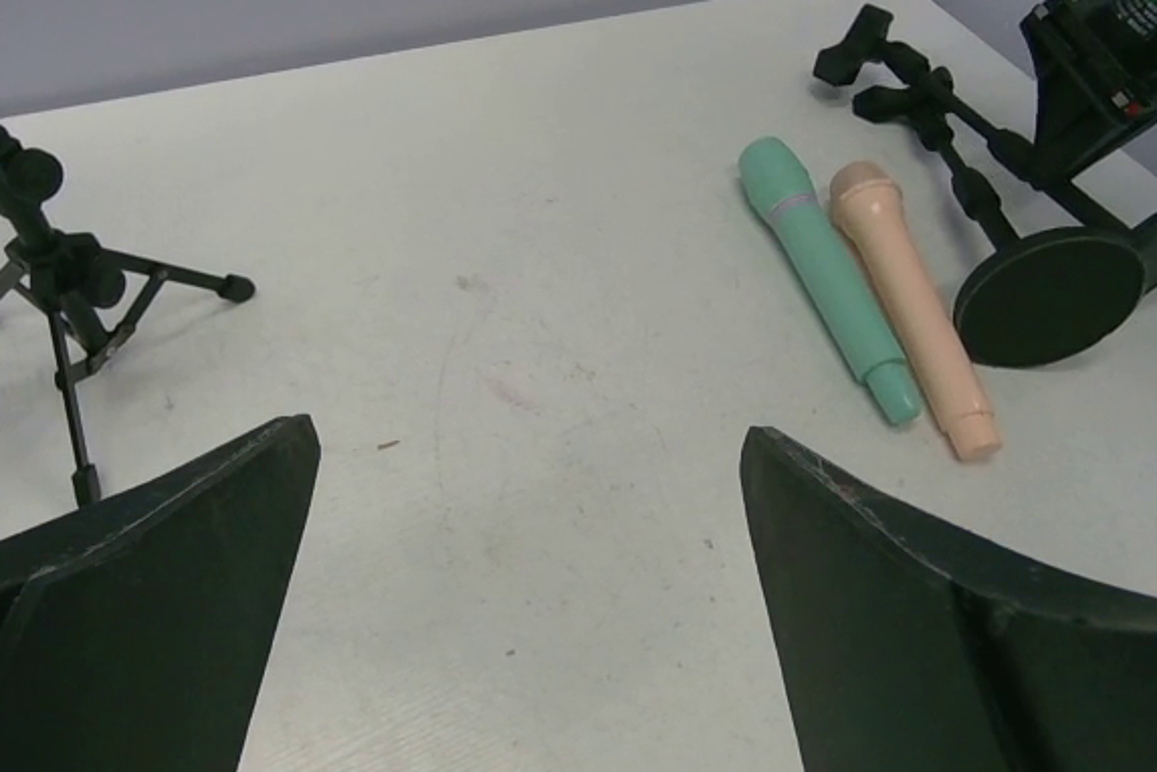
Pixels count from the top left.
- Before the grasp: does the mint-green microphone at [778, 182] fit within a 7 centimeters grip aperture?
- yep
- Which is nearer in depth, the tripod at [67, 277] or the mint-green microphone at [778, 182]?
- Going with the tripod.
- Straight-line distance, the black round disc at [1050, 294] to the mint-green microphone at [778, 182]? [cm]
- Roughly 18.9 centimeters.
